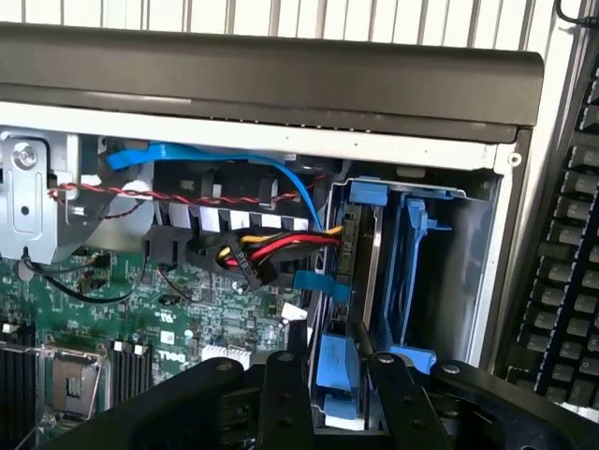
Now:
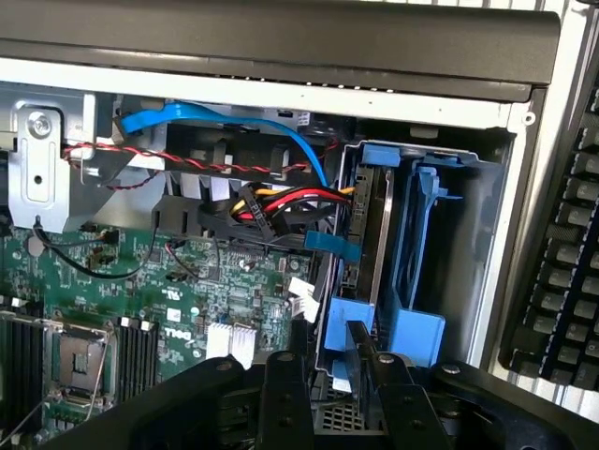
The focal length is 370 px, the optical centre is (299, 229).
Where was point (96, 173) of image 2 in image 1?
[82, 213]
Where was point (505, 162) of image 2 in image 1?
[493, 199]
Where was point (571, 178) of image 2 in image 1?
[561, 197]
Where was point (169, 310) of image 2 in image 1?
[163, 333]
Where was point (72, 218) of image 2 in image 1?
[61, 248]
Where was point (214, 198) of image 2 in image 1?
[204, 228]
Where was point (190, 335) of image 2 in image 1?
[184, 357]
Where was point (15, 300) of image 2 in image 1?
[6, 326]
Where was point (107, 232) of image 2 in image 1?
[98, 255]
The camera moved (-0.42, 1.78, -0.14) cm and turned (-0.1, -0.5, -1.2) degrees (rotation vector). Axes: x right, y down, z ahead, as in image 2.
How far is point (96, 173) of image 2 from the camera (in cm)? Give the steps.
Same point in image 1: (82, 213)
Lens distortion: small
Corrected for the turn = (82, 213) rotated by (0.1, 0.5, 1.2) degrees = (87, 208)
Shift in y = 208 − 173 = 35 px
Pixels from centre = 208 − 229 = -21 px
Depth = (focal length × move down − pixels from centre × move ahead) / shift = (370 × 1.78 − (-21) × (-0.14)) / 35 = (658.6 − 2.94) / 35 = 655.66 / 35 = 18.7 cm
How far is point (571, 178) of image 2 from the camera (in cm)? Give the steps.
Same point in image 1: (561, 197)
Lens distortion: small
Corrected for the turn = (561, 197) rotated by (0.1, 0.5, 1.2) degrees = (567, 202)
Shift in y = 202 − 178 = 24 px
Pixels from centre = 202 − 229 = -27 px
Depth = (focal length × move down − pixels from centre × move ahead) / shift = (370 × 1.78 − (-27) × (-0.14)) / 24 = (658.6 − 3.78) / 24 = 654.82 / 24 = 27.3 cm
